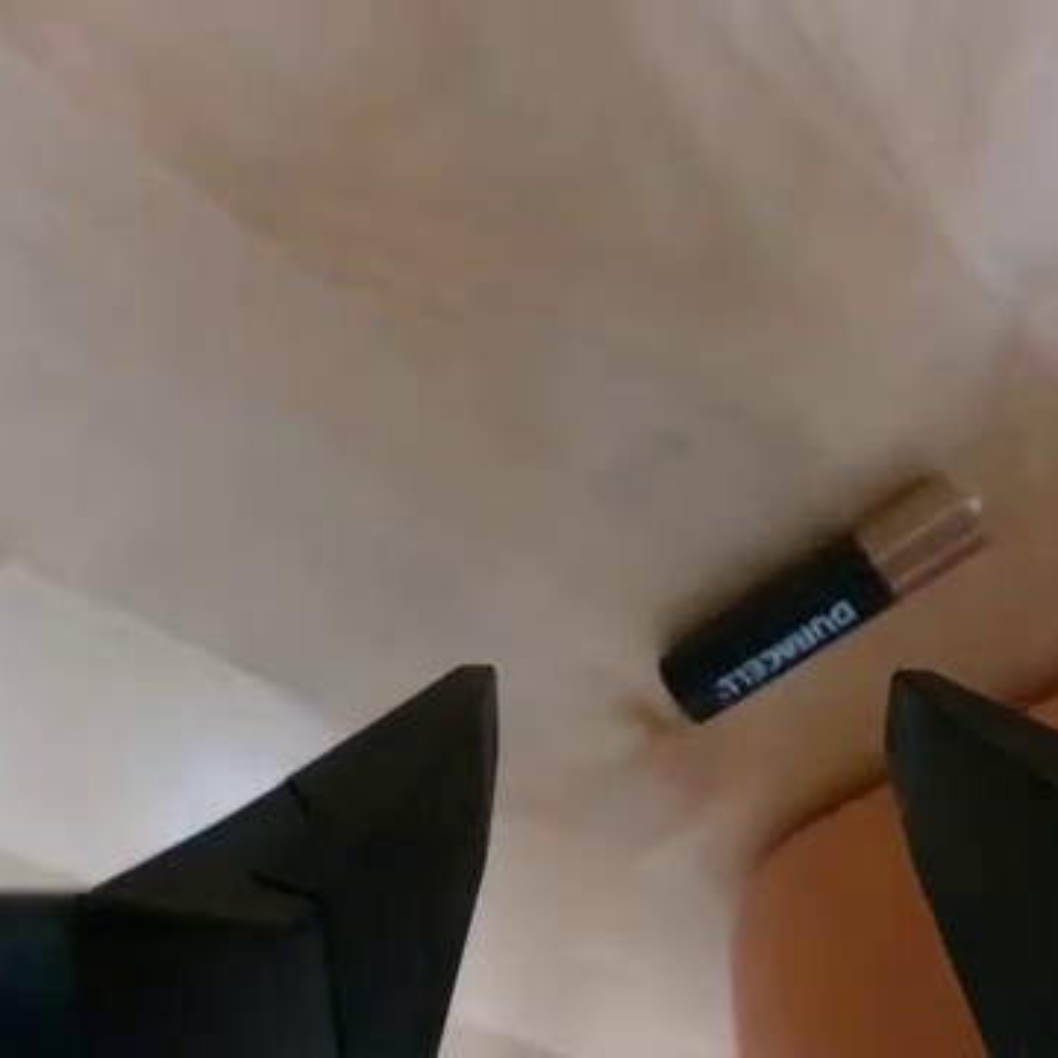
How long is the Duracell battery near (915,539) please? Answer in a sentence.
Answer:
Lengthwise, the Duracell battery near (915,539) comes in at around 1.7 inches.
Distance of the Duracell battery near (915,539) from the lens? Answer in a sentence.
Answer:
The distance from the camera to the Duracell battery near (915,539) comes out to 4.4 inches.
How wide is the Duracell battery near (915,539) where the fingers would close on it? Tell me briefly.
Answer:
For the Duracell battery near (915,539), the width is 0.4 inches.
